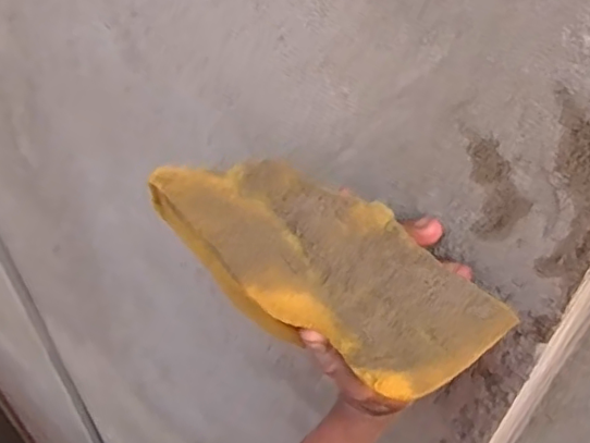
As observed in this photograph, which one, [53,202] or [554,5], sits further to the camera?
[53,202]

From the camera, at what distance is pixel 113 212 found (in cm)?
73.5

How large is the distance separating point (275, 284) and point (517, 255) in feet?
0.404

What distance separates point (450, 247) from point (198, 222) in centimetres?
13.8

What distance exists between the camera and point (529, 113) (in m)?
0.276

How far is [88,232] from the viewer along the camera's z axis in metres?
0.831

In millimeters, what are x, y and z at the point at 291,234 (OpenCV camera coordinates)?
(-2, 7, 318)

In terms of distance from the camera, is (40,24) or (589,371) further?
(589,371)

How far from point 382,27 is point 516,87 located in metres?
0.071

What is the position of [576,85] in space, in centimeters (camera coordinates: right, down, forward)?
(11.1, -5.3, 25.5)

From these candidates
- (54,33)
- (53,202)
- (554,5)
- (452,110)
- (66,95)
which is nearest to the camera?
(554,5)

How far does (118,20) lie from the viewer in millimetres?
472

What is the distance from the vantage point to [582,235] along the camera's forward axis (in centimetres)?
28.6

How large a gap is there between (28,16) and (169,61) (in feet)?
0.624

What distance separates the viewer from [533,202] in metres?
0.297

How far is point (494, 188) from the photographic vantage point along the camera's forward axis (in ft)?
1.014

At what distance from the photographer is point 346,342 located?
31.0cm

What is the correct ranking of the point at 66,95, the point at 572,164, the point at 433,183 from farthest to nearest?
1. the point at 66,95
2. the point at 433,183
3. the point at 572,164

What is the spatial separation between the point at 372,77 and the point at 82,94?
355mm

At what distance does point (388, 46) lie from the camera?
31.2cm

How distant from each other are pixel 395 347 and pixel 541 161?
0.355 ft

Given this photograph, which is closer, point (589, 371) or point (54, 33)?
point (54, 33)

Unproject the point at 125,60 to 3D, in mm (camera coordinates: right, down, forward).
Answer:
(-125, -119, 500)
